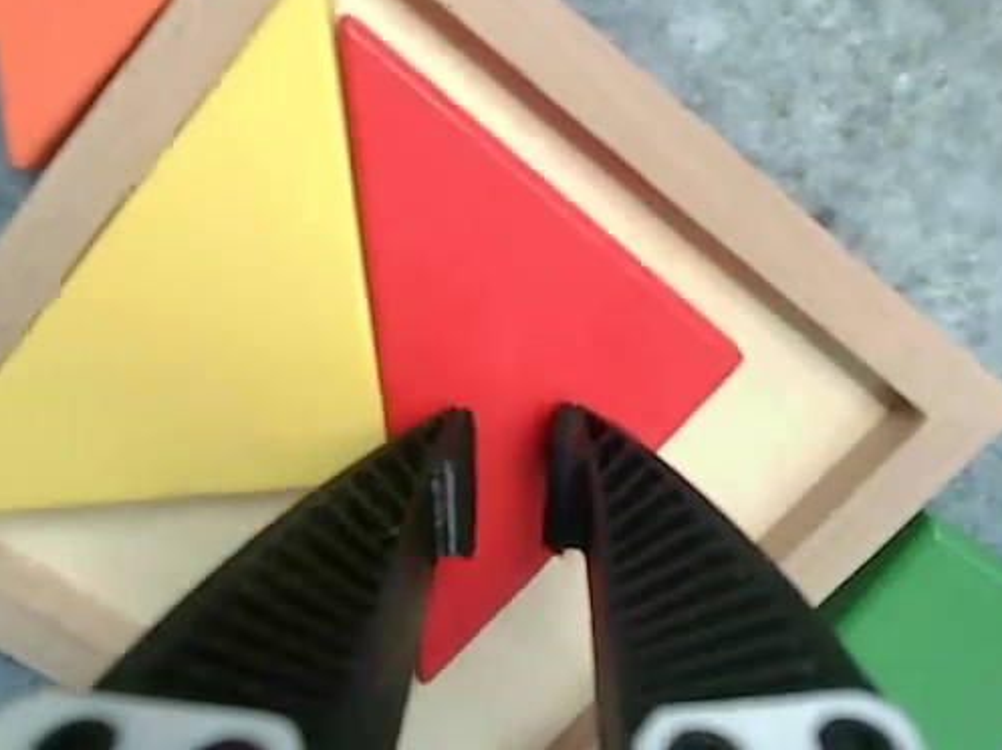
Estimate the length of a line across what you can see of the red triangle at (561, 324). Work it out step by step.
Physical size ≈ 4.3 cm
Opposite edges: (377, 349), (691, 307)
Apparent size = sqrt((691 - 377)^2 + (349 - 307)^2) = 317 px
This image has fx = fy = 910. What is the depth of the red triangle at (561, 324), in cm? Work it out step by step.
Depth = focal length * physical size / apparent size = 910 * 4.3 / 317 = 12.3 cm
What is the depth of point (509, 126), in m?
0.12
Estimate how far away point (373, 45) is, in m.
0.11
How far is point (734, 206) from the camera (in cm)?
11.6
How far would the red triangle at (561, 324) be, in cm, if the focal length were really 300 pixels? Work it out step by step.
Depth = focal length * physical size / apparent size = 300 * 4.3 / 317 = 4.1 cm
